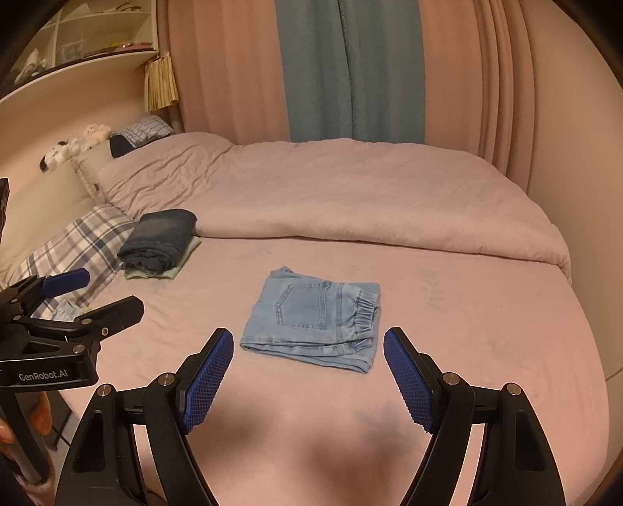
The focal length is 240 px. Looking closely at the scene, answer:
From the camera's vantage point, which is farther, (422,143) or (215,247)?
(422,143)

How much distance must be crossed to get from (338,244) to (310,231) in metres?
0.081

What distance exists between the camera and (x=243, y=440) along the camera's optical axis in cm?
27.9

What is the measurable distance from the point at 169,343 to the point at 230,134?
1288mm

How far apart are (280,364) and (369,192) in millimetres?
526

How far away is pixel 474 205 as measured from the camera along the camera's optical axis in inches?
22.02

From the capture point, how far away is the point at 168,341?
0.424m

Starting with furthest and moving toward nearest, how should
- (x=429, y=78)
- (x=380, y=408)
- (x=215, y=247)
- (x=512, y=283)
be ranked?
(x=429, y=78)
(x=215, y=247)
(x=512, y=283)
(x=380, y=408)

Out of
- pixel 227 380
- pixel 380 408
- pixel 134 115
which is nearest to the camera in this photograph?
pixel 380 408

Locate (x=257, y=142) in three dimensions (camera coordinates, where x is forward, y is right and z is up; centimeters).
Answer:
(127.4, -31.7, 71.7)

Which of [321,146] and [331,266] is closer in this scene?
[331,266]

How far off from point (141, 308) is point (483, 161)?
1281 mm

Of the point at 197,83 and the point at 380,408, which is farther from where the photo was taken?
the point at 197,83

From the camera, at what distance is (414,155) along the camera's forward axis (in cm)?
89.3

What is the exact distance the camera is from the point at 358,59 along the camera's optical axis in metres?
0.844

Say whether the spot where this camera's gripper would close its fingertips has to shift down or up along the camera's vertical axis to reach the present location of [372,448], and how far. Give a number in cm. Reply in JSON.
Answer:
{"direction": "down", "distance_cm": 22.2}

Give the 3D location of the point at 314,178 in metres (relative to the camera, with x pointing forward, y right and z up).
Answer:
(0.800, 0.010, 0.294)

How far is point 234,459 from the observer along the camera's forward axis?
0.827 ft

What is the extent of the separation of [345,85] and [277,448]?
136.7 centimetres

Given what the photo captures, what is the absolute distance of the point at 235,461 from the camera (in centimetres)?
25.0

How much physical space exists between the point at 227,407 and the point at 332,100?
51.83 inches

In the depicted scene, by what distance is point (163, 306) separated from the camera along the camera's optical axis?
506 mm

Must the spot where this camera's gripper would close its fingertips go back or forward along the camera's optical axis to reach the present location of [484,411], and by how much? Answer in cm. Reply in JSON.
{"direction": "back", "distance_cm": 6.8}

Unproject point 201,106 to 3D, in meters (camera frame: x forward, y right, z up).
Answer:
(1.157, -0.686, 0.983)

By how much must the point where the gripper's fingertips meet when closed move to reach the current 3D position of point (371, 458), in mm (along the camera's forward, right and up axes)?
(113, 82, -232)

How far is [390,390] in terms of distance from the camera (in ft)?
1.044

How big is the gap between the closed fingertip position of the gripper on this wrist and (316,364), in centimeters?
27.4
